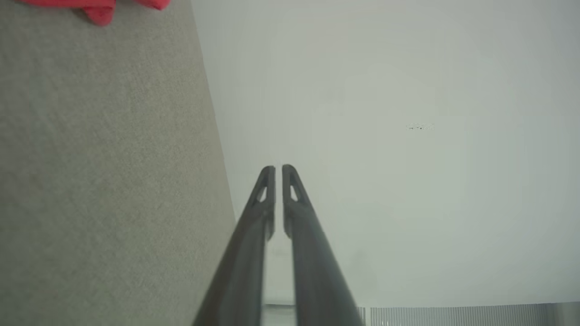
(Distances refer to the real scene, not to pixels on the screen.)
(1) Between pixel <93, 194> and pixel <387, 60>, what's the distance? Use a full sentence.
Solution: The direct distance between pixel <93, 194> and pixel <387, 60> works out to 582 millimeters.
(2) How far from the camera would you say pixel <387, 60> is? Use a full sentence.
Solution: Pixel <387, 60> has a depth from the camera of 520 millimeters.
(3) Report the depth value at pixel <93, 194>. Use a full sentence.
Solution: The camera sees pixel <93, 194> at a depth of 146 millimeters.
(4) the depth at pixel <453, 70>? Use a full sentence.
Solution: Pixel <453, 70> has a depth from the camera of 523 millimeters.
